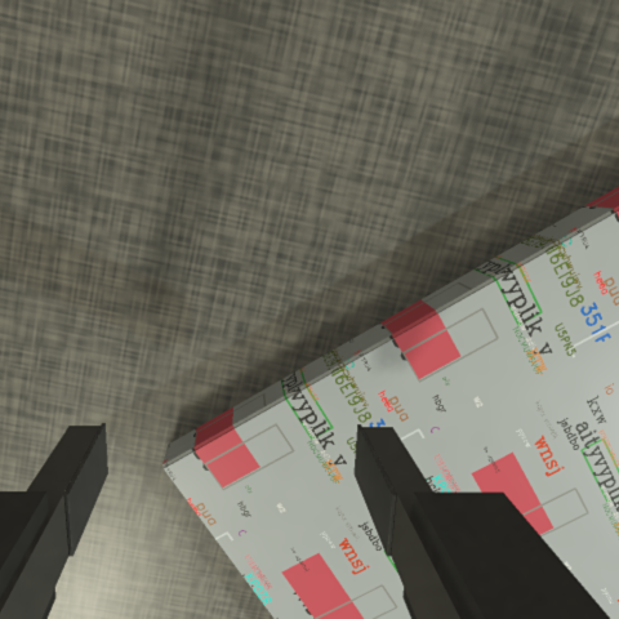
| measured fingertip distance to the spot at 395,40 | 13 cm. |
| sideways offset of the book from fingertips | 8 cm to the right. |
| jaw tip to the spot at 284,241 distance | 7 cm. |
| remaining stroke from the gripper tips to the book | 2 cm. |
